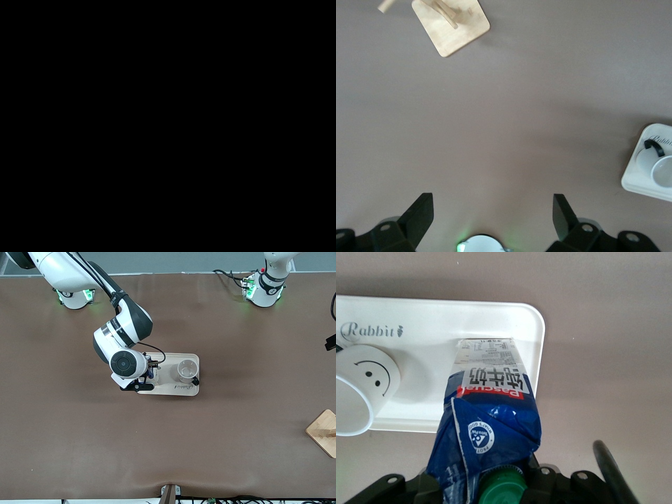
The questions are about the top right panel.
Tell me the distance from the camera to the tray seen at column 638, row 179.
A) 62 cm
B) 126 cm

A

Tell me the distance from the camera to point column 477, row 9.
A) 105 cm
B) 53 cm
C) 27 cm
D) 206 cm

B

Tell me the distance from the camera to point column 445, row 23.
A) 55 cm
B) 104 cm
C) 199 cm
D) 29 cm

A

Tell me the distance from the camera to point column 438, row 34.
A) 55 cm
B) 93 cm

A

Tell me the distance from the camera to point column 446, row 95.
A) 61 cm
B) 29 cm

A

